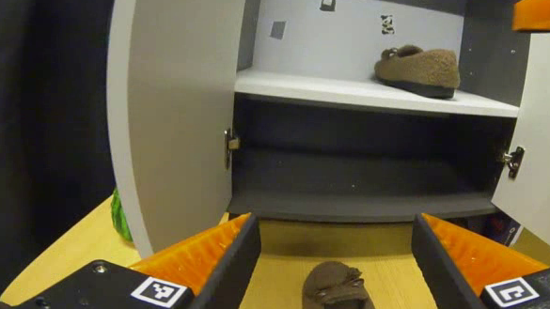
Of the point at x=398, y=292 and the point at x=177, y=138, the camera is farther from the point at x=398, y=292.
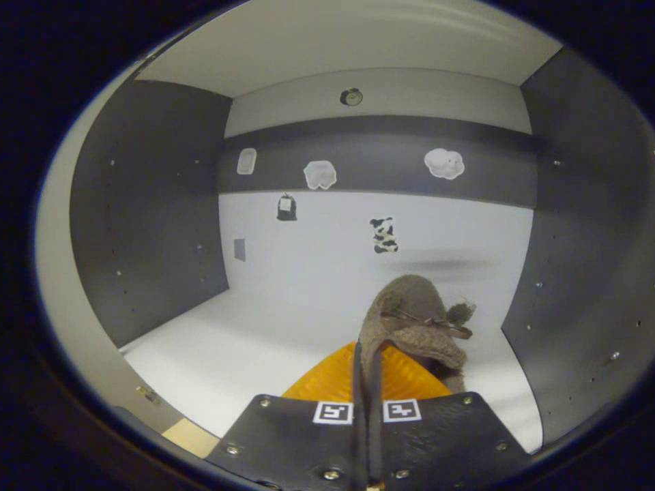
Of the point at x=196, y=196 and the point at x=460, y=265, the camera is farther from the point at x=196, y=196.
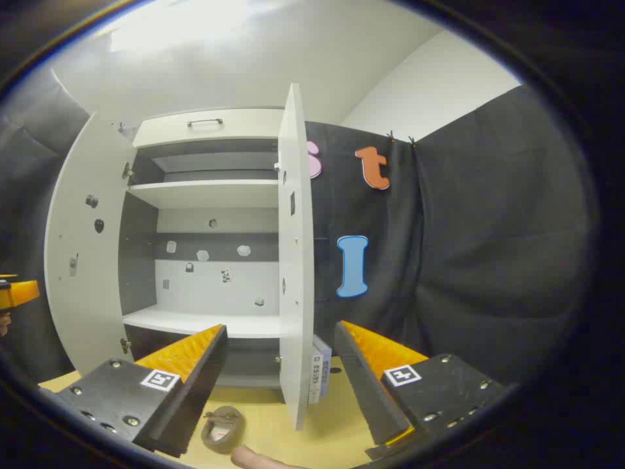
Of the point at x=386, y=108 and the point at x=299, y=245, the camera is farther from the point at x=386, y=108.
